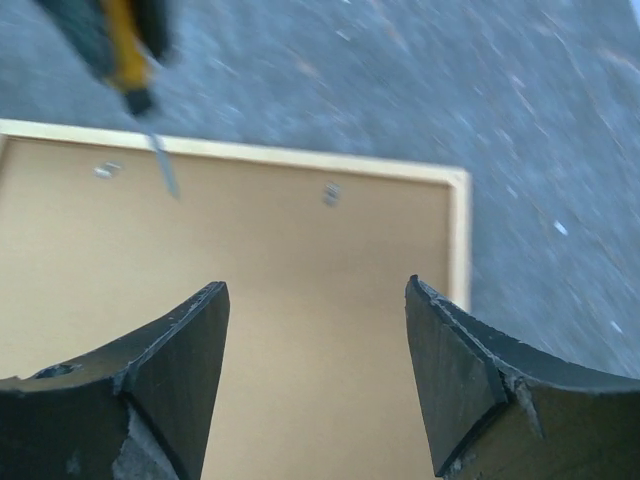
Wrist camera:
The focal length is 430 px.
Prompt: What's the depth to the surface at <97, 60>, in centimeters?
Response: 14.5 centimeters

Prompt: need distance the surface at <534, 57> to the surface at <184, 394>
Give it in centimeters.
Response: 48.9 centimeters

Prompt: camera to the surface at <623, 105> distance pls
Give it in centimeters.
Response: 43.7 centimeters

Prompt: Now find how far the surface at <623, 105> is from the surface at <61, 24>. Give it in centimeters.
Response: 49.8 centimeters

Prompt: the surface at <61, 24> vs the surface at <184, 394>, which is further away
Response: The surface at <61, 24>

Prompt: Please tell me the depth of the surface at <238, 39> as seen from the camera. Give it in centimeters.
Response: 44.1 centimeters

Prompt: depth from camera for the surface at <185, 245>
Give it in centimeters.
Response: 37.4 centimeters

